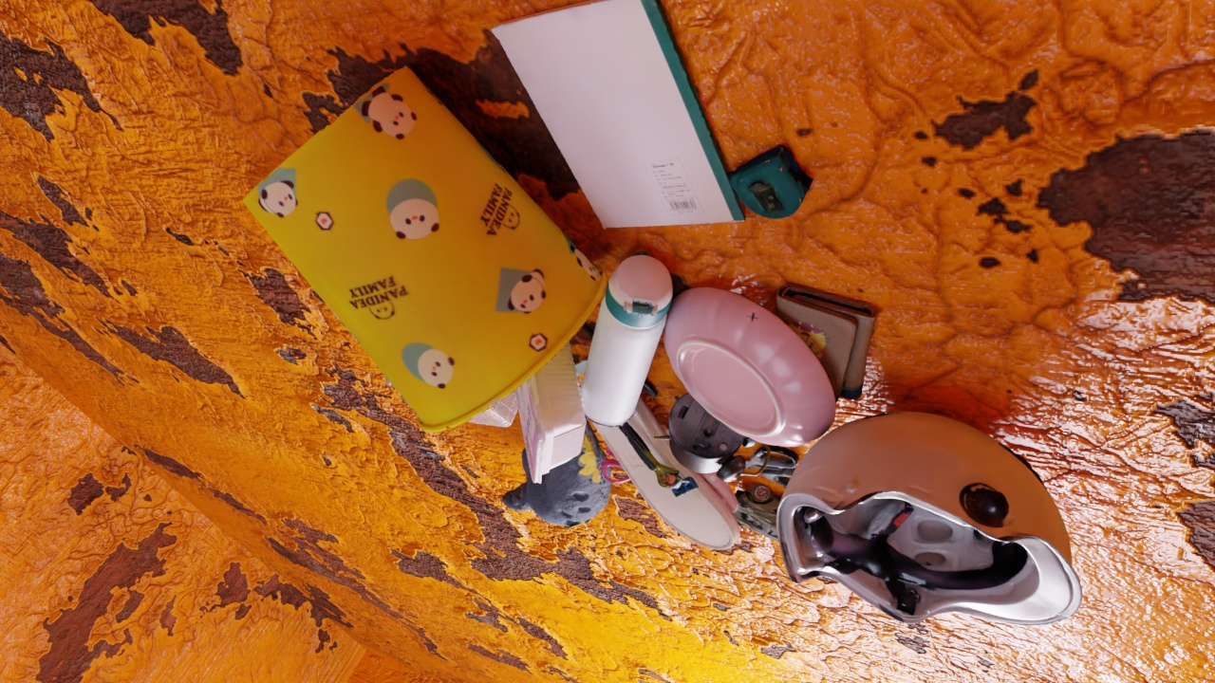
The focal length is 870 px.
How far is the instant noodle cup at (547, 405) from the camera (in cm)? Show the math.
Edge pixels: (567, 344), (535, 483)
Actual size ≈ 15.8 cm
Apparent size = √((567 − 535)² + (483 − 344)²) = 143 px
Distance from the camera = focal length × actual size ÷ apparent size = 870 × 15.8 ÷ 143 = 96.1 cm
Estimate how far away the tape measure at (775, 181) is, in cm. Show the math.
Edge pixels: (750, 159), (792, 214)
Actual size ≈ 5.3 cm
Apparent size = √((792 − 750)² + (214 − 159)²) = 69 px
Distance from the camera = focal length × actual size ÷ apparent size = 870 × 5.3 ÷ 69 = 66.8 cm
